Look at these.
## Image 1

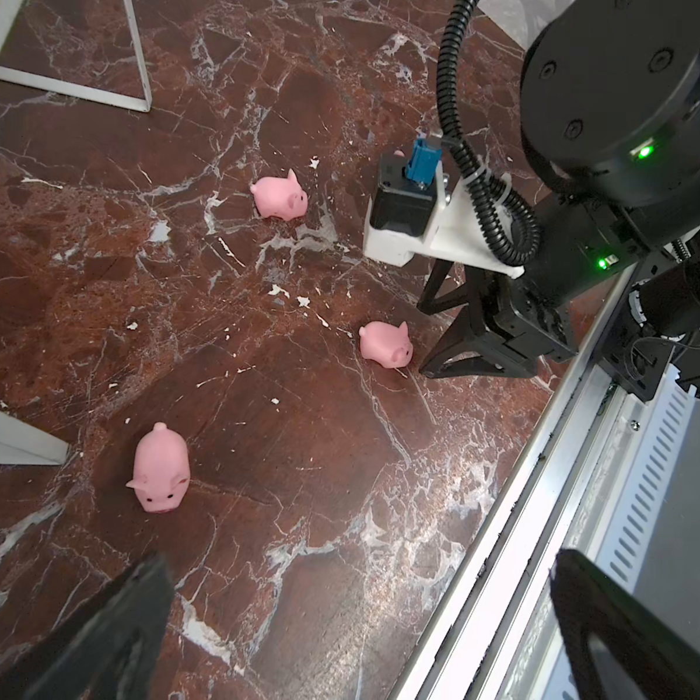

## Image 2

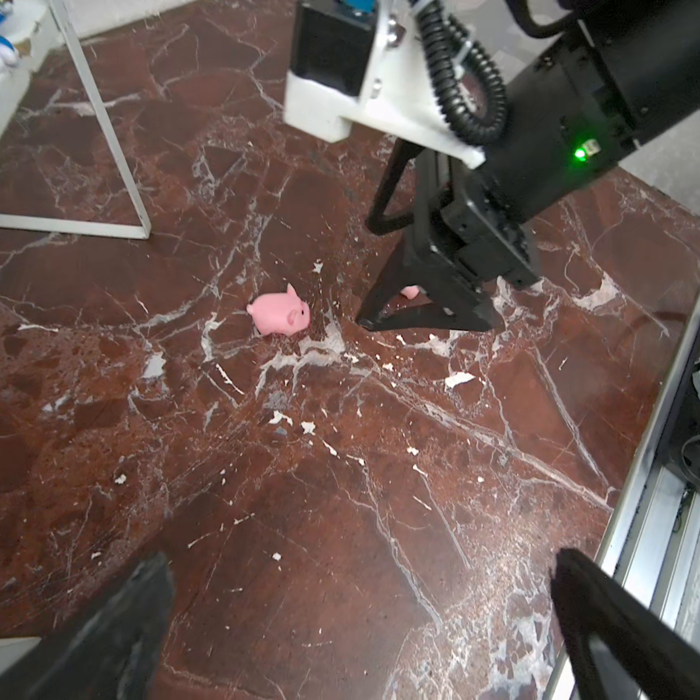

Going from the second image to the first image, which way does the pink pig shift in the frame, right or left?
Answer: Left
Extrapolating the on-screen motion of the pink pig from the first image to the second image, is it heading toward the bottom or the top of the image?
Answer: The top
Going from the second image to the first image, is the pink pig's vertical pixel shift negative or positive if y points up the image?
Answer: Negative
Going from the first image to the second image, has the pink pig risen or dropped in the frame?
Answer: Risen
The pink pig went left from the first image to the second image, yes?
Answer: No
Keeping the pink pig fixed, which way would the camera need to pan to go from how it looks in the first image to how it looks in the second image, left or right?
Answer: Left
